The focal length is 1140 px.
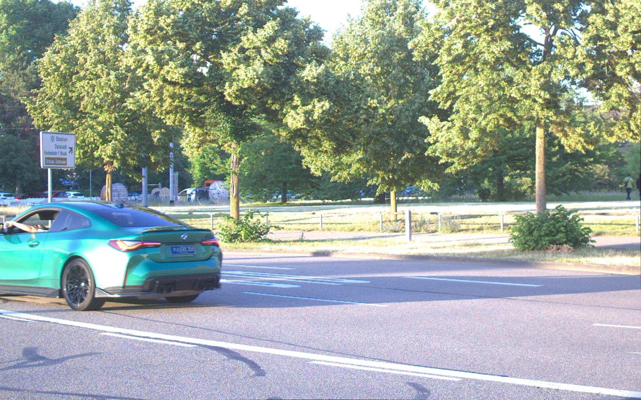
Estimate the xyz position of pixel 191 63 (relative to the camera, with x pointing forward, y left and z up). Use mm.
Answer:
(31246, 3469, 3609)

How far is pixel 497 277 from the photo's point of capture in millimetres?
21208

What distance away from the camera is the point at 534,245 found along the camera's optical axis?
26.7 metres

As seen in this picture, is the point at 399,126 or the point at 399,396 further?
the point at 399,126

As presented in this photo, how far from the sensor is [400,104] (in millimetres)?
38795

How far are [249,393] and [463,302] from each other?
8.06 metres

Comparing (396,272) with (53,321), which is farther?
(396,272)

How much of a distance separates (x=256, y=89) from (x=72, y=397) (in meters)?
23.9

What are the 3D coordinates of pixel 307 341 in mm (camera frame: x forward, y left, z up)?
(11668, 105, -1476)

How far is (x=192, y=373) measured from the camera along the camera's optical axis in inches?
376

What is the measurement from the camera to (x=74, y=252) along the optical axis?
1481 cm

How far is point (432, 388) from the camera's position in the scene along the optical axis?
8.96 meters

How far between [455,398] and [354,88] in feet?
82.1

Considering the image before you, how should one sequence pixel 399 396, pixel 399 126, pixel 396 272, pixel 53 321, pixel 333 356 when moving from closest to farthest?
pixel 399 396
pixel 333 356
pixel 53 321
pixel 396 272
pixel 399 126

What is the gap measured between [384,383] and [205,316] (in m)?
5.23

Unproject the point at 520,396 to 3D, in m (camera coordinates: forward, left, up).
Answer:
(8.71, -1.54, -1.52)

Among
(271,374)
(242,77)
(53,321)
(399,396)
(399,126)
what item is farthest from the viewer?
(399,126)

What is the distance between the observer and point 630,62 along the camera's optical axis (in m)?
26.6

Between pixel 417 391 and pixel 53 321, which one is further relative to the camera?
pixel 53 321

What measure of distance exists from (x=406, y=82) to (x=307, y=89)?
6.55 m

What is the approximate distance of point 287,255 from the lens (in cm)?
2838

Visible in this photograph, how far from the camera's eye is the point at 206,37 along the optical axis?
105 feet

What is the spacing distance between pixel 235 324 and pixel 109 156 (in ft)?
111
